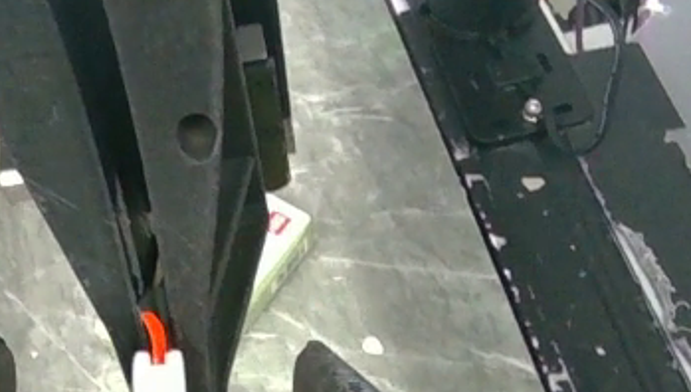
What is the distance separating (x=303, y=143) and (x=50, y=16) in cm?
37.2

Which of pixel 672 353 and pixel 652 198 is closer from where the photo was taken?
pixel 672 353

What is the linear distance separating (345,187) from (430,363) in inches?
4.54

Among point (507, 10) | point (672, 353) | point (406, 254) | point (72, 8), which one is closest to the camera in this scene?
point (72, 8)

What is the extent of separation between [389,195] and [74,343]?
19.4cm

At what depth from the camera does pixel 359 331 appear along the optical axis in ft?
1.471

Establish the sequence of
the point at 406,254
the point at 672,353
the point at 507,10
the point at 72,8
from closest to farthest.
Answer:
1. the point at 72,8
2. the point at 672,353
3. the point at 406,254
4. the point at 507,10

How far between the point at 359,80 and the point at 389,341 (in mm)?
176

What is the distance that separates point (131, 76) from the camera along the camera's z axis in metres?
0.154

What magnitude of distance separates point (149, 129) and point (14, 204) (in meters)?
0.377

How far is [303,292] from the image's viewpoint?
1.513 ft

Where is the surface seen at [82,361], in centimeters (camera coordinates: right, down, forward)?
(-14.1, 8.9, 43.9)

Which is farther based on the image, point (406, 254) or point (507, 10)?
point (507, 10)

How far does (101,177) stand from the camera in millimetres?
163

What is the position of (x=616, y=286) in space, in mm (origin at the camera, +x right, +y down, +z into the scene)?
(133, 46, 458)

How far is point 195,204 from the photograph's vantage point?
16.6cm

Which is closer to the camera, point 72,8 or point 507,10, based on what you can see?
point 72,8

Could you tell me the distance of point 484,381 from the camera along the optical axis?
0.433 m

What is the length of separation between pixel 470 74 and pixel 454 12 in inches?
1.45

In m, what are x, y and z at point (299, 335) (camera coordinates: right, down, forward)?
(-0.025, 0.073, 0.447)

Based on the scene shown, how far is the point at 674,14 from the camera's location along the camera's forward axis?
55.6 cm

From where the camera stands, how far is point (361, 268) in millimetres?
469

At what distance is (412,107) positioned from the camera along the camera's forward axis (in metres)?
0.529
